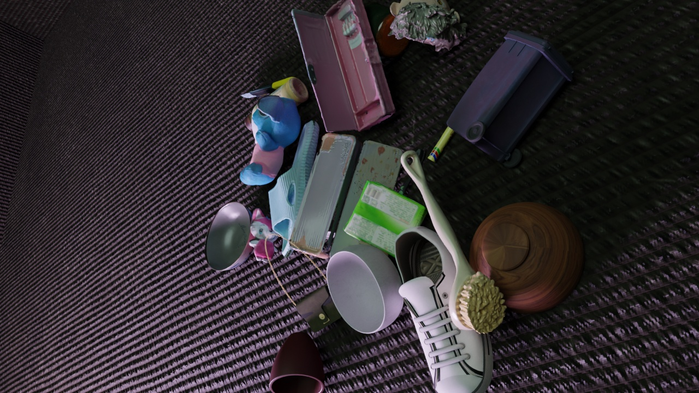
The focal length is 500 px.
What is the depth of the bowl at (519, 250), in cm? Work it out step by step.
Opposite edges: (469, 257), (584, 257)
Physical size ≈ 14.5 cm
Size in the image = 584 − 469 = 115 px
Depth = focal length × physical size ÷ size in the image = 500 × 14.5 ÷ 115 = 63.0 cm
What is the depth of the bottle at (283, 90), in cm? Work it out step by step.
Opposite edges: (244, 121), (306, 88)
Physical size ≈ 15.6 cm
Size in the image = √((306 − 244)² + (121 − 88)²) = 70 px
Depth = focal length × physical size ÷ size in the image = 500 × 15.6 ÷ 70 = 111.4 cm
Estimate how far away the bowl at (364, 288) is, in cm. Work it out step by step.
Opposite edges: (364, 244), (364, 333)
Physical size ≈ 13.5 cm
Size in the image = 333 − 244 = 89 px
Depth = focal length × physical size ÷ size in the image = 500 × 13.5 ÷ 89 = 75.8 cm
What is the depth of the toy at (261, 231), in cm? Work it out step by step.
Opposite edges: (260, 209), (257, 261)
Physical size ≈ 10.1 cm
Size in the image = √((260 − 257)² + (261 − 209)²) = 52 px
Depth = focal length × physical size ÷ size in the image = 500 × 10.1 ÷ 52 = 97.1 cm
